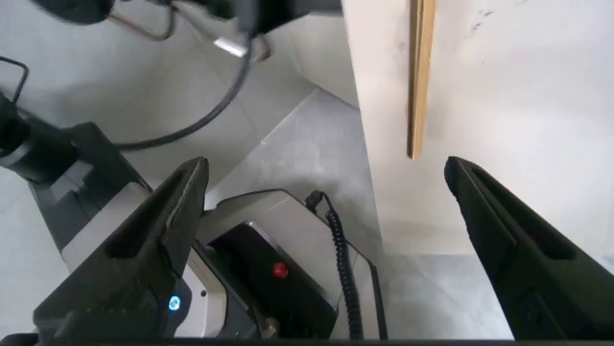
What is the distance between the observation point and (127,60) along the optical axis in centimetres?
63.0

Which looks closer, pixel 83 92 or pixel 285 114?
pixel 83 92

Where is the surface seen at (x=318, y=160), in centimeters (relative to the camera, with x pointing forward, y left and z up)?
(93.3, -4.2, 3.8)

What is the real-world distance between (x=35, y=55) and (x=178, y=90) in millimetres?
264

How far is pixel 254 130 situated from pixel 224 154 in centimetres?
12.0

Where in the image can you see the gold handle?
[416,78]

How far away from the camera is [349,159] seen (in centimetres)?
90.1

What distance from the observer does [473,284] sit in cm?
63.7

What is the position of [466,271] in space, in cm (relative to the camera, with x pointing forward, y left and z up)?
(64.5, -33.7, -20.3)

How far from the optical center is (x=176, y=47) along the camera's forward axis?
676 millimetres

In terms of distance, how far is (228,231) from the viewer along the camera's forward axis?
69.4 cm

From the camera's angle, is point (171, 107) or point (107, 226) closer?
point (107, 226)

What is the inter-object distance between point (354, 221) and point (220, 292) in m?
0.456

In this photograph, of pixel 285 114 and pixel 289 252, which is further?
pixel 285 114

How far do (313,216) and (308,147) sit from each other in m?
0.336

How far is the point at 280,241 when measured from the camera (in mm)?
666

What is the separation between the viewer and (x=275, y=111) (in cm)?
98.5

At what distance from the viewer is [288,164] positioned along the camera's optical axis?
962 millimetres
